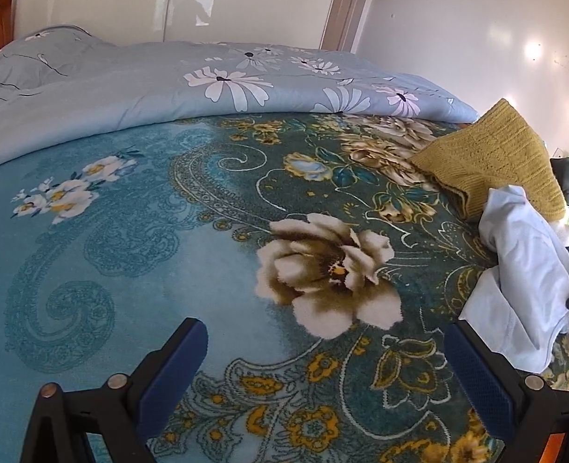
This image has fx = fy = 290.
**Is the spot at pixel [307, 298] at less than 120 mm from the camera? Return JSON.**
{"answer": false}

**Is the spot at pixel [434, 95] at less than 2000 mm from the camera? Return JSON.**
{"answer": true}

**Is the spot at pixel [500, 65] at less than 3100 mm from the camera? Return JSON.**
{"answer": true}

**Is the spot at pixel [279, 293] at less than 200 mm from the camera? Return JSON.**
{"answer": false}

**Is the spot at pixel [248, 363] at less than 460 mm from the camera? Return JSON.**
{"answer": true}

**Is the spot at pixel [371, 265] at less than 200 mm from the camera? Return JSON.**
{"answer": false}

